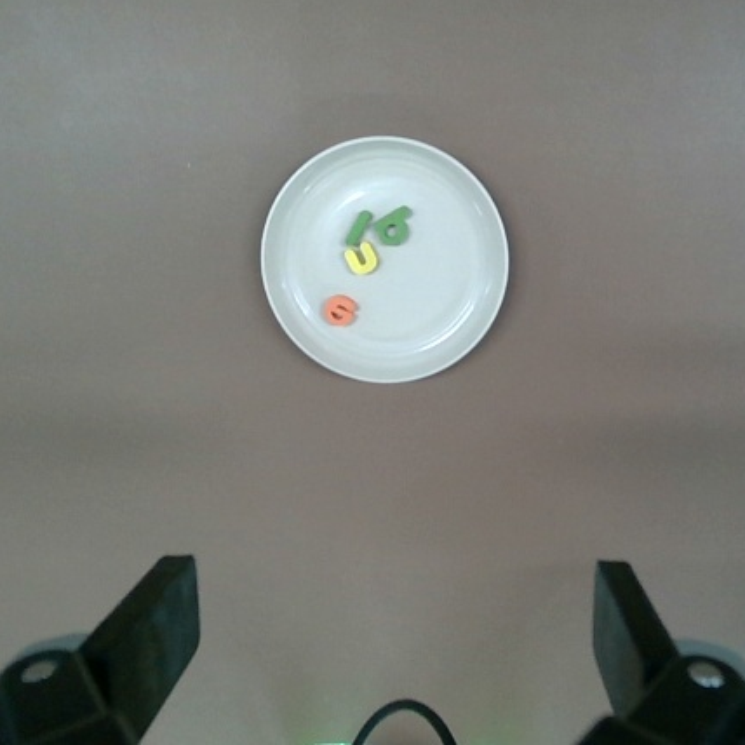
How wide does the beige plate measure? Round it. Spell it out.
twenty centimetres

